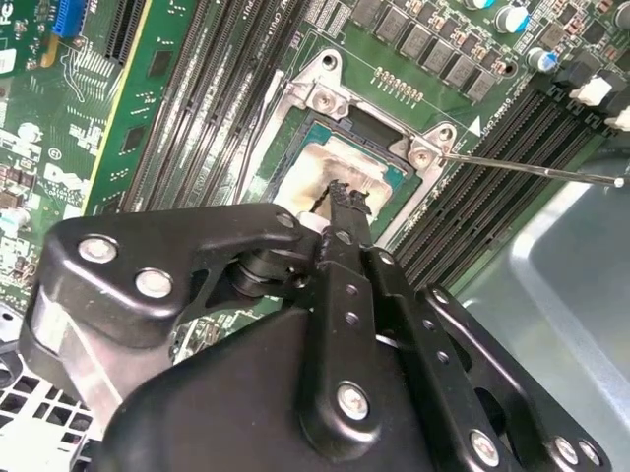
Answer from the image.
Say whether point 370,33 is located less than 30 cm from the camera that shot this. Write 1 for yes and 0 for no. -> 1
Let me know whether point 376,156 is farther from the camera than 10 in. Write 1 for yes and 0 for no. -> 0
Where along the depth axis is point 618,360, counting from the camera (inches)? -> 5.1 in
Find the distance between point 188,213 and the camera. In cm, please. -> 9.3 cm
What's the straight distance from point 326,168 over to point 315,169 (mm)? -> 4 mm
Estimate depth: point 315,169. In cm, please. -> 16.1 cm
